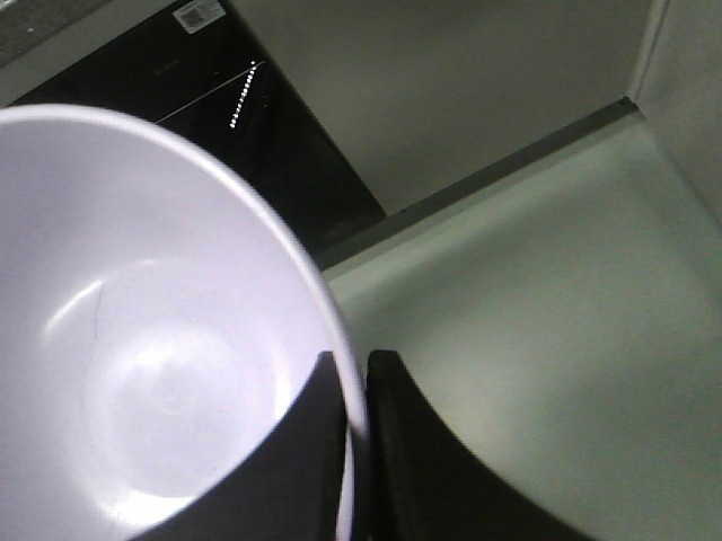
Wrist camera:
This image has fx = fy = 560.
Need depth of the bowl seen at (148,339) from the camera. 6.3 inches
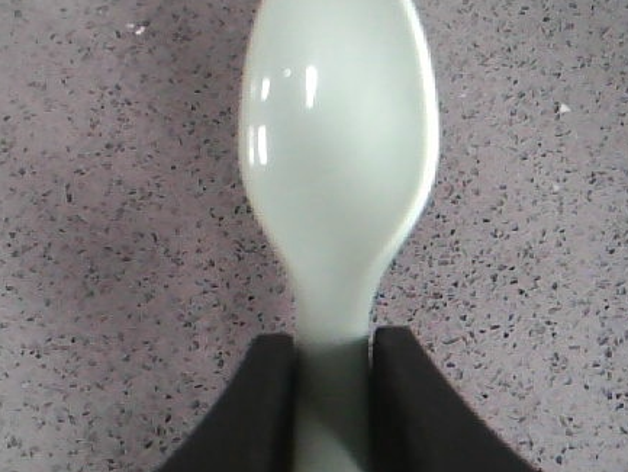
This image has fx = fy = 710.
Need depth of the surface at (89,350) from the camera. 9.7 inches
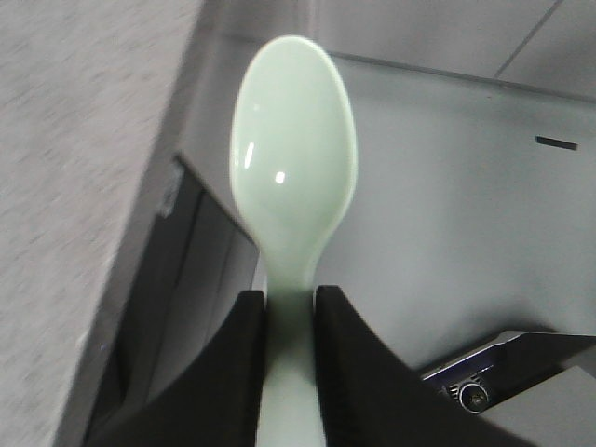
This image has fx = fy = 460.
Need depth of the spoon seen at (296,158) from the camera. 4.5 inches
